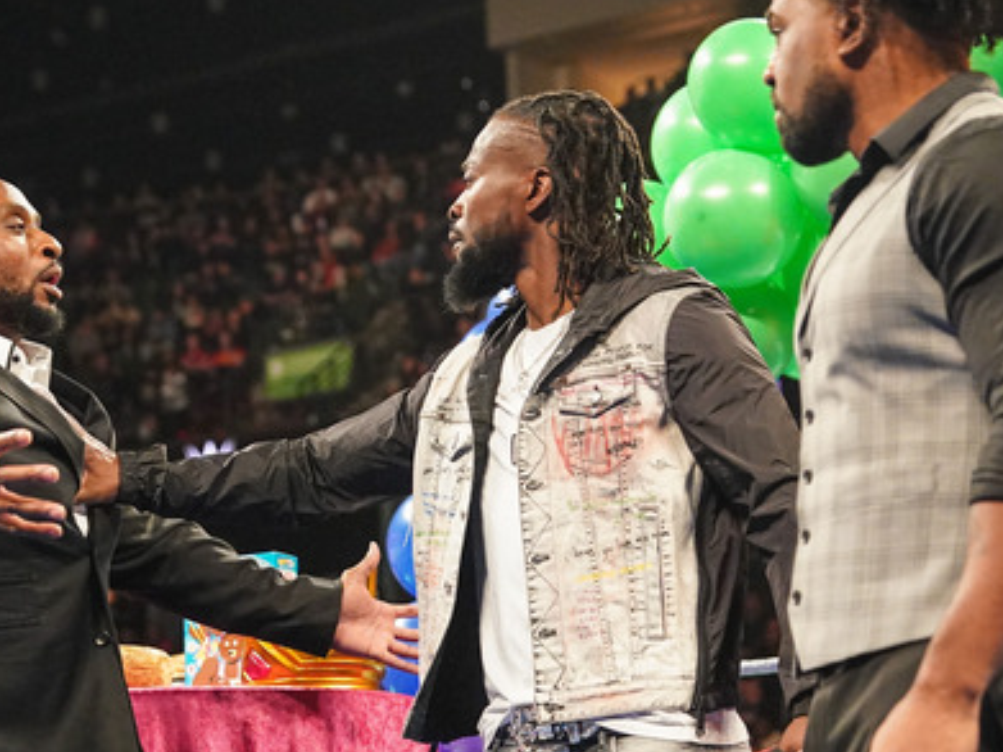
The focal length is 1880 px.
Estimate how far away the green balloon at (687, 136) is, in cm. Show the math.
Endpoints: (674, 92), (709, 153)
Actual size: about 15.0 cm
Size in the image = sqrt((709 - 674)^2 + (153 - 92)^2) = 70 px
Depth = focal length * actual size / size in the image = 1880 * 15.0 / 70 = 402.9 cm
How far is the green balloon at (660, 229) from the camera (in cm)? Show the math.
Endpoints: (653, 180), (667, 266)
Actual size: about 18.8 cm
Size in the image = sqrt((667 - 653)^2 + (266 - 180)^2) = 87 px
Depth = focal length * actual size / size in the image = 1880 * 18.8 / 87 = 406.3 cm
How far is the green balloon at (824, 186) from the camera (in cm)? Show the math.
Endpoints: (824, 163), (824, 223)
Actual size: about 11.3 cm
Size in the image = 223 - 163 = 60 px
Depth = focal length * actual size / size in the image = 1880 * 11.3 / 60 = 354.1 cm
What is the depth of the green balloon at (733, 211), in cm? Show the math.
Endpoints: (731, 149), (731, 291)
Actual size: about 27.0 cm
Size in the image = 291 - 149 = 142 px
Depth = focal length * actual size / size in the image = 1880 * 27.0 / 142 = 357.5 cm
